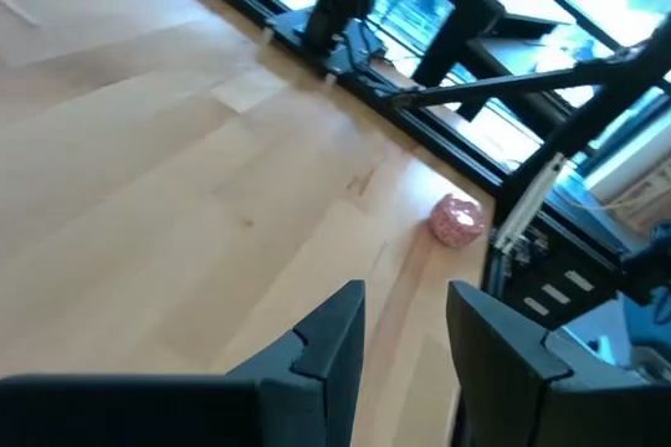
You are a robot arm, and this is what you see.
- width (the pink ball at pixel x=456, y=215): 2.4 in.
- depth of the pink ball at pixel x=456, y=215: 18.3 in.
